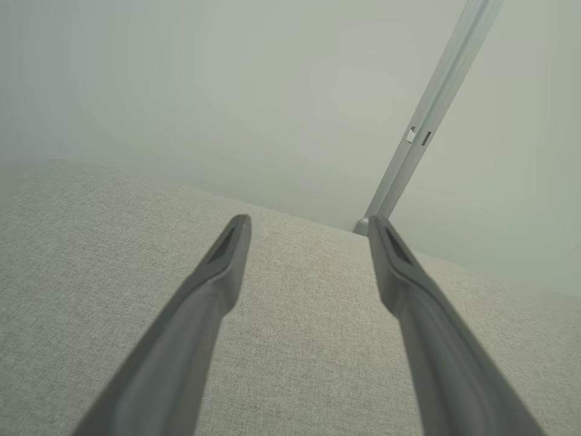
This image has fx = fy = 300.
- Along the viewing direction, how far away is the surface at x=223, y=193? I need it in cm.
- Its depth is about 71.8 centimeters.
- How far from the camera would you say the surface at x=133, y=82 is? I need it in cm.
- Roughly 58.6 centimeters.
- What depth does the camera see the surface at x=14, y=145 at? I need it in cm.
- 64.9 centimeters or so.
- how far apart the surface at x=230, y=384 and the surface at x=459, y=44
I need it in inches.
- About 27.0 inches apart.
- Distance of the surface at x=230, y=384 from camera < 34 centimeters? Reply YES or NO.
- YES.
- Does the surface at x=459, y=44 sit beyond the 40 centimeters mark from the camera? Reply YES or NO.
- YES.
